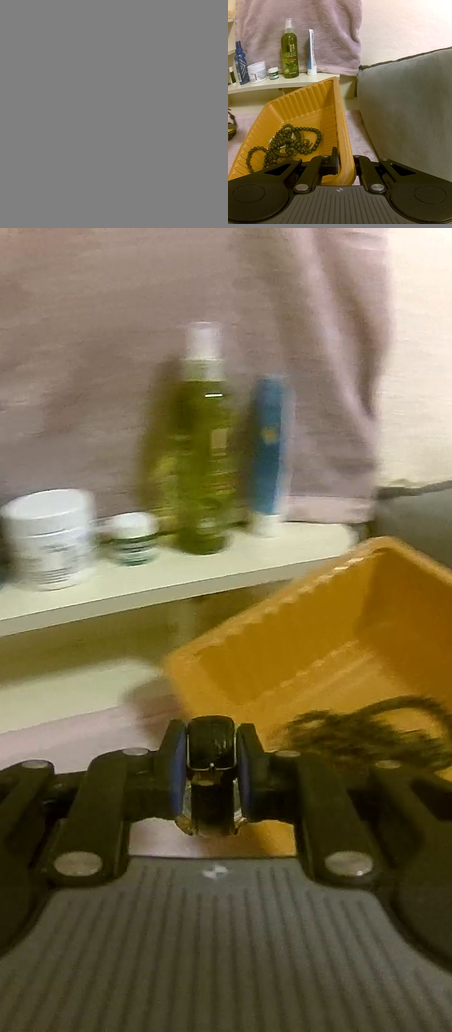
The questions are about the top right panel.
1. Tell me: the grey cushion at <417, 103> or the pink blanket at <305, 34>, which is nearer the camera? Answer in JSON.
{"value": "grey cushion"}
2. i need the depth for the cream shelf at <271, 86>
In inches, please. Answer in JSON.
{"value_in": 12.7}
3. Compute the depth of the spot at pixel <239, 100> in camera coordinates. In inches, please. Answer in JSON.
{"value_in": 16.9}
